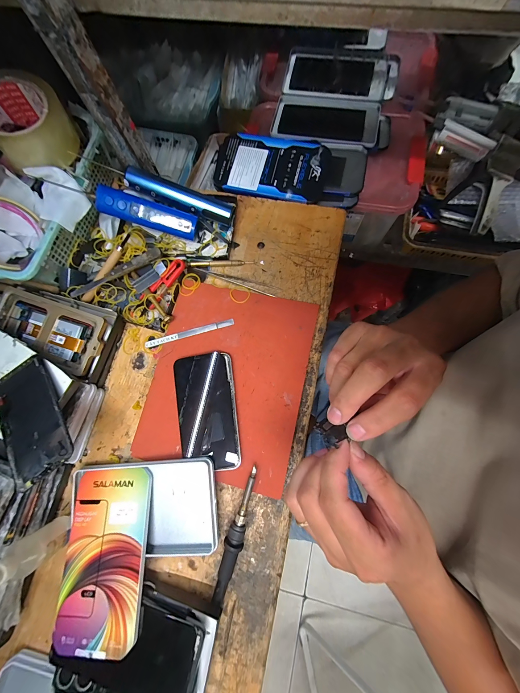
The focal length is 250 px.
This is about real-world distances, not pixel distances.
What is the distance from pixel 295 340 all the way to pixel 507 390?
0.729 ft

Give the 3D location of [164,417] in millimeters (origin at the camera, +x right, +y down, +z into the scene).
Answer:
(-126, 94, 333)

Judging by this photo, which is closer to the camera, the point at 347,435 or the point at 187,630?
the point at 347,435

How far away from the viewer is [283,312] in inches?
14.02

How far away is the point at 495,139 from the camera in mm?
418

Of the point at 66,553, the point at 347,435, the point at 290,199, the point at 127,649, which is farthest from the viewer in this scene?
the point at 290,199

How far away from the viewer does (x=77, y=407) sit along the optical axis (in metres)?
0.314

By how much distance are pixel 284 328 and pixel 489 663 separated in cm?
36.0

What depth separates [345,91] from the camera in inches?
17.16

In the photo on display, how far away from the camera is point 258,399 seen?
332mm

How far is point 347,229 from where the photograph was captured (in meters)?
0.490

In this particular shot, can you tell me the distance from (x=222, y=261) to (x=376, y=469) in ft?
1.057

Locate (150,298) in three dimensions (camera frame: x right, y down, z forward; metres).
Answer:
(-0.154, -0.068, 0.356)

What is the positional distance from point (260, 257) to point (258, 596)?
43.0cm

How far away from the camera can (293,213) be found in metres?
0.390

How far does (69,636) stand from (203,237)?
504 millimetres

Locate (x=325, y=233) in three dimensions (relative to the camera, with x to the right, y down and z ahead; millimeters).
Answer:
(99, -169, 380)

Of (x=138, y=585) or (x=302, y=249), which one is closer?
(x=138, y=585)

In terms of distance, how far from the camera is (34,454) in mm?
264

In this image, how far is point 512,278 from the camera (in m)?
0.295

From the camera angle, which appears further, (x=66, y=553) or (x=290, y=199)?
(x=290, y=199)

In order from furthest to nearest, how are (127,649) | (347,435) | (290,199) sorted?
(290,199)
(127,649)
(347,435)

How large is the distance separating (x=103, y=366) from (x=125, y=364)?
2.7 cm
